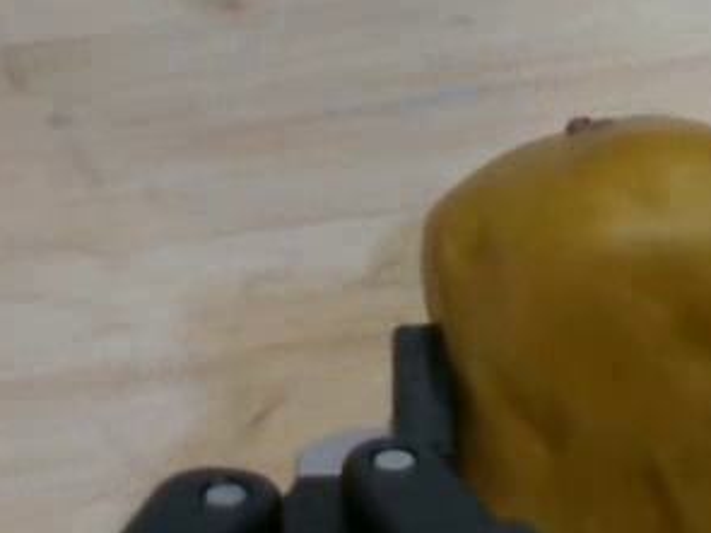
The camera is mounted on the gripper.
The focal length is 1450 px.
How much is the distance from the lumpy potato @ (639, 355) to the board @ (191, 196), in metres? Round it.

0.17 m

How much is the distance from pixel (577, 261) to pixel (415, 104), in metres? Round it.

0.15 m

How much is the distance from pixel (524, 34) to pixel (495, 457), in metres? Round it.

0.16 m

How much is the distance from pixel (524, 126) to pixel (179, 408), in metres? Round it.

0.09 m

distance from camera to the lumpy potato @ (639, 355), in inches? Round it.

6 in

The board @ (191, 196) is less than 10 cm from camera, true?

nope

